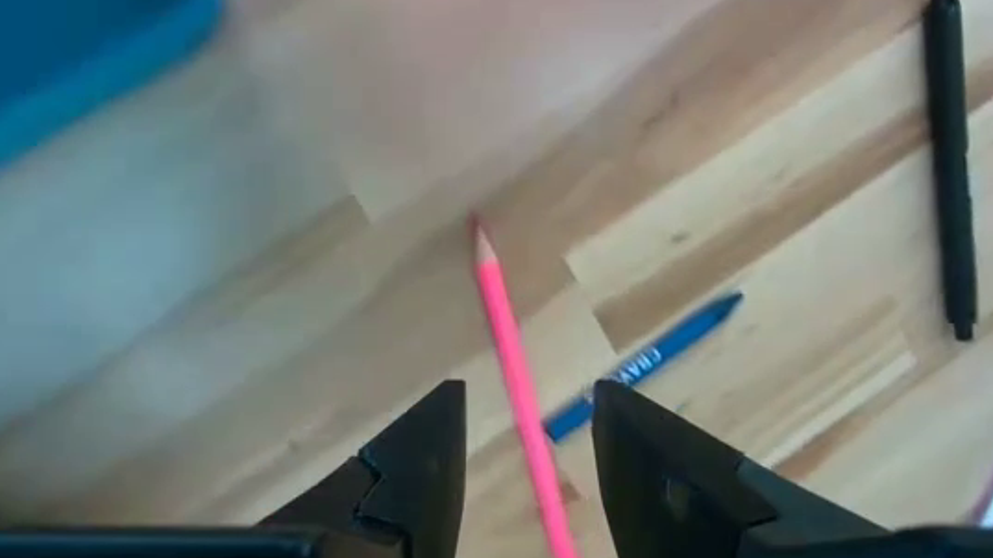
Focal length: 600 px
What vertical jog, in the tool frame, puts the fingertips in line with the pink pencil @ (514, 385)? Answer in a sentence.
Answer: The gripper's vertical error to the pink pencil @ (514, 385), expressed in its own frame, is 0.043 m down.
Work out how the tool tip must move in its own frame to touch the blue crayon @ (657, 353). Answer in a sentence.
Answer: Measured from the fingertips in gripper coordinates, the blue crayon @ (657, 353) lies 0.053 m to the right, 0.037 m down and 0.107 m forward.
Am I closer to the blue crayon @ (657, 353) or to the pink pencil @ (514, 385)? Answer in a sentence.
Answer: Among the blue crayon @ (657, 353) and the pink pencil @ (514, 385), the end effector's fingertips are closer to the pink pencil.
